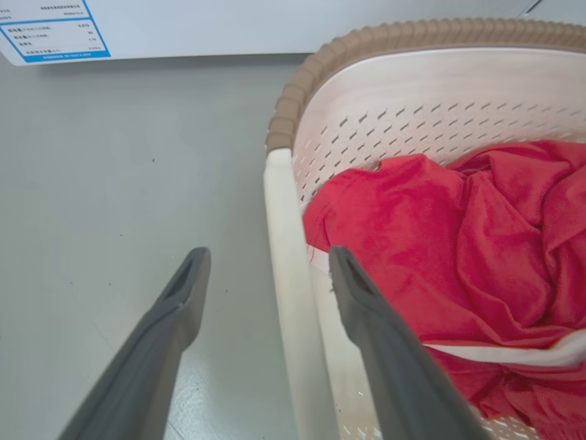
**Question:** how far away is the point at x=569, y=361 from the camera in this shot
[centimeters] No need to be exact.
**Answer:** About 17 centimeters

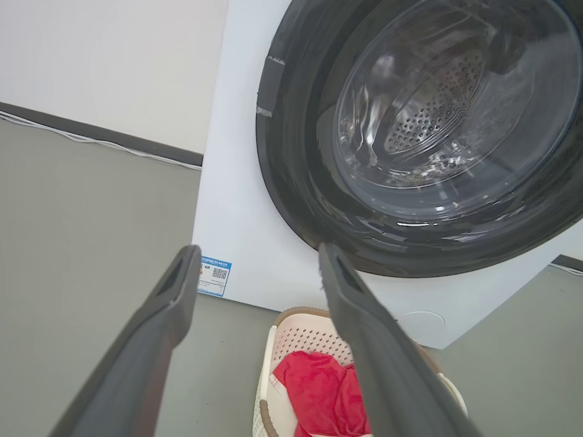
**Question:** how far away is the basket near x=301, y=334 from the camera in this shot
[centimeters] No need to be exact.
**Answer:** About 57 centimeters

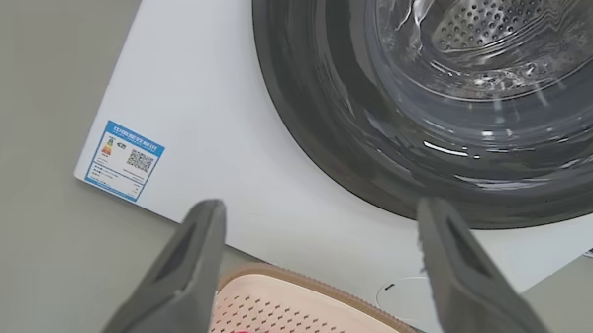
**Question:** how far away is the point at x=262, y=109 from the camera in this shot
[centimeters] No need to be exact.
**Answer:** About 51 centimeters

